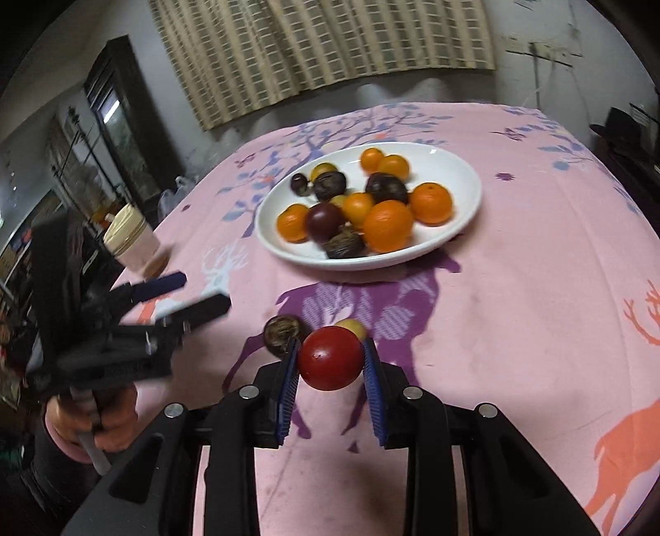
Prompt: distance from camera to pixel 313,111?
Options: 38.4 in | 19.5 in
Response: 38.4 in

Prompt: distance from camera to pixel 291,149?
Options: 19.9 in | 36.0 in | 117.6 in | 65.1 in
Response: 19.9 in

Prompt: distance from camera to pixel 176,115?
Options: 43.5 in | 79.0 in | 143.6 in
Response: 43.5 in

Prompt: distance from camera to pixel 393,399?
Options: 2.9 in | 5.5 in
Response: 2.9 in

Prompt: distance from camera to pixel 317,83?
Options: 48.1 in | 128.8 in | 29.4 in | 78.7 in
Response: 29.4 in

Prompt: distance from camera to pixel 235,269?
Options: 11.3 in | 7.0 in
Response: 11.3 in

